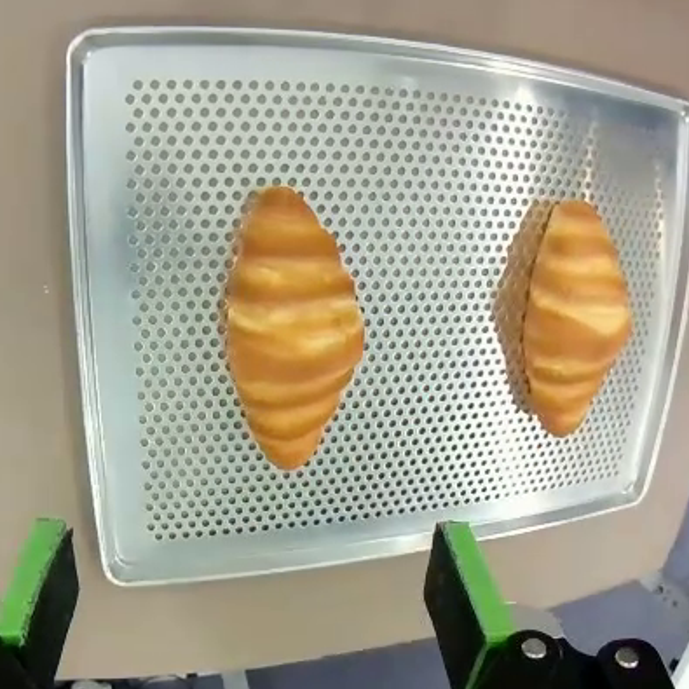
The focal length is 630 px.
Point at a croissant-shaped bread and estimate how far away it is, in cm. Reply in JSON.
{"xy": [295, 321], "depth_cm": 28.8}
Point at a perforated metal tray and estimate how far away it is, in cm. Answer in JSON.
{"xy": [422, 150], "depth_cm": 32.0}
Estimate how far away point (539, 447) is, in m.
0.40
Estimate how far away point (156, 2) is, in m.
0.27
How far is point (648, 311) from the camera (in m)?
0.38
